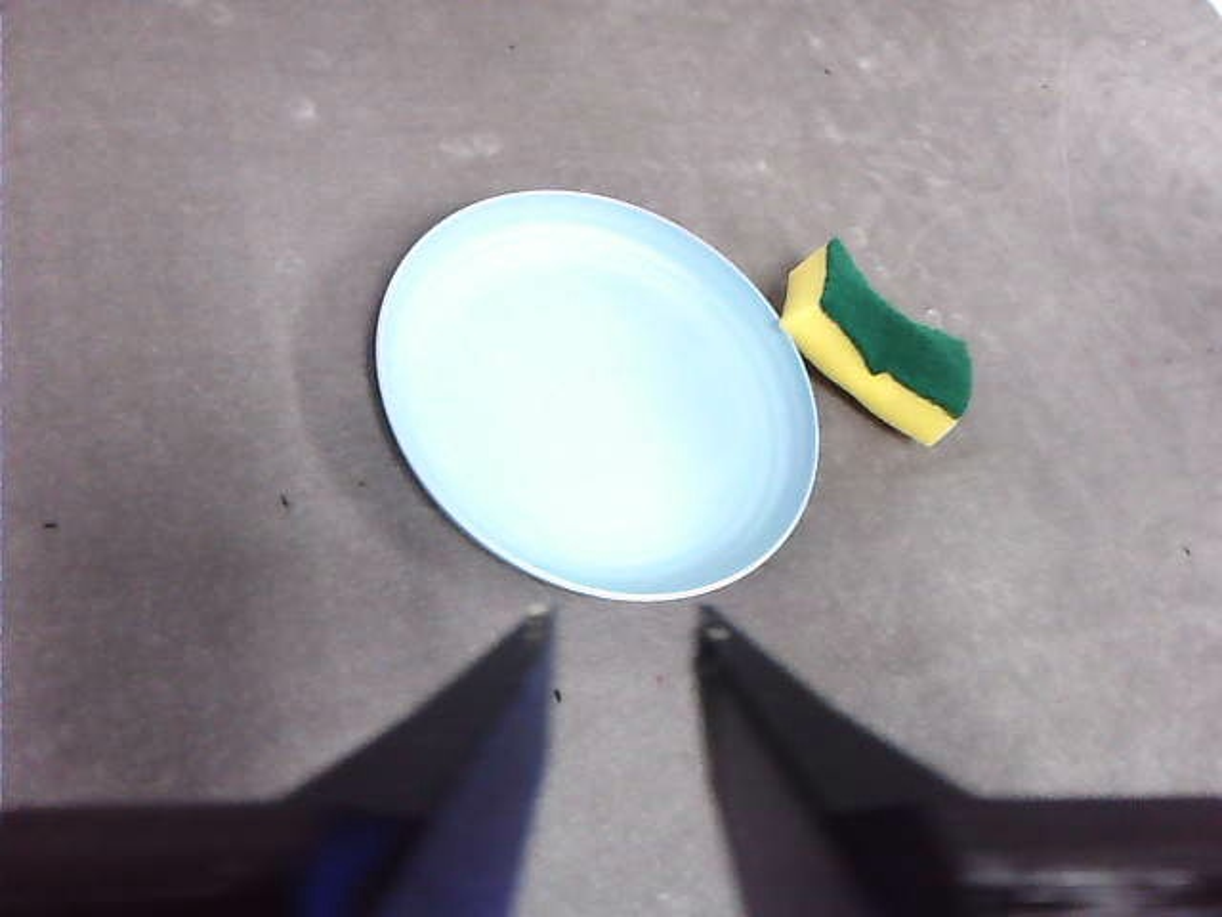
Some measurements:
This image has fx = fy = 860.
What is the distance between the camera and the plate at 596,390?
(1) 70.8in (2) 33.2in (3) 7.3in (4) 15.6in
(4)

will need to grip the plate at 596,390, how wide is it
(1) 12.8in (2) 7.9in
(2)

Give the depth of the sponge at 898,363 relative to the camera.
(1) 28.4in (2) 10.5in (3) 17.2in (4) 6.4in
(3)

how long the sponge at 898,363 is?
(1) 4.5in (2) 2.1in
(1)

